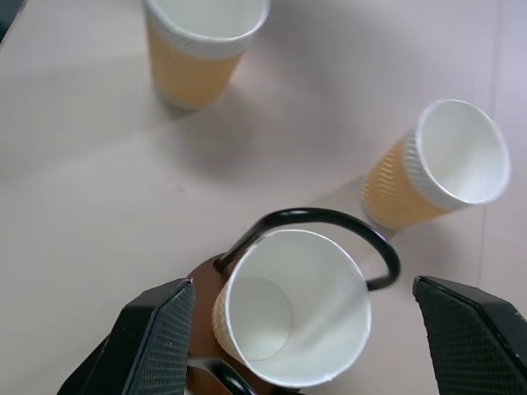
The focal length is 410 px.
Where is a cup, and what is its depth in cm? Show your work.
Position in the image: (448, 165)
Opposite edges: (418, 118), (445, 212)
Apparent span = sqrt((445 - 418)**2 + (212 - 118)**2) = 98 px
True span ~ 6.6 cm
Distance = focal length * true span / apparent span = 410 * 6.6 / 98 = 27.6 cm
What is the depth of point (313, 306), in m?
0.253
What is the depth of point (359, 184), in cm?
34.1
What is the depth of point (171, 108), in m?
0.304
